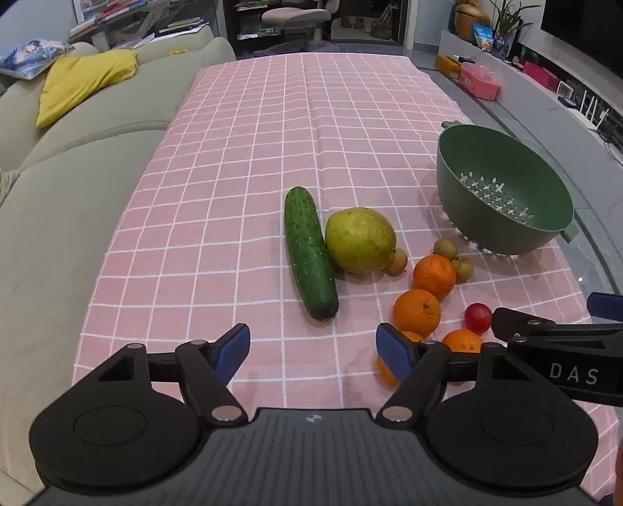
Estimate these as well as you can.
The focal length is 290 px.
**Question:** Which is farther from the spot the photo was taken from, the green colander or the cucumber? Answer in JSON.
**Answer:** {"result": "green colander"}

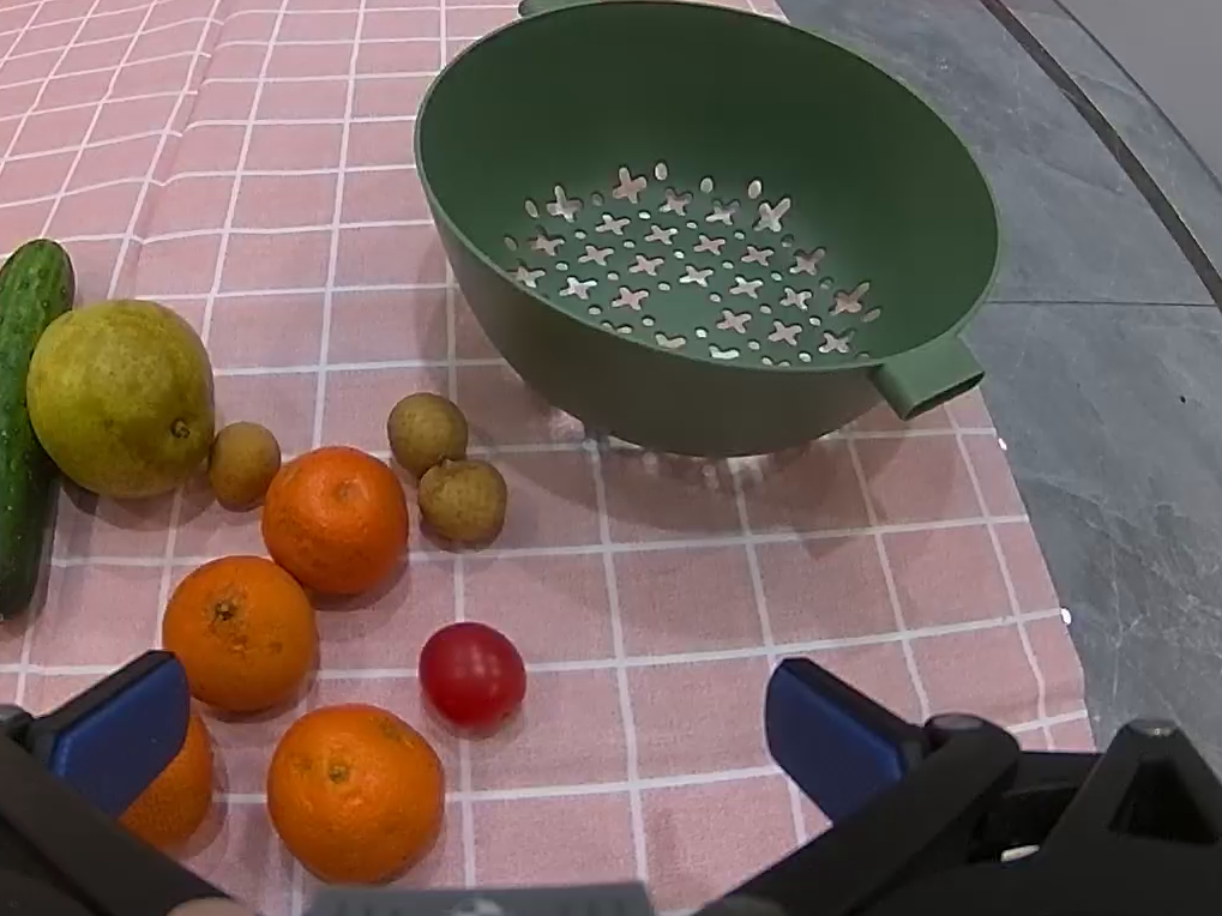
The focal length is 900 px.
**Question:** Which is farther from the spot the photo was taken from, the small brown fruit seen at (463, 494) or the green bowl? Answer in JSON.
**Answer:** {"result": "green bowl"}

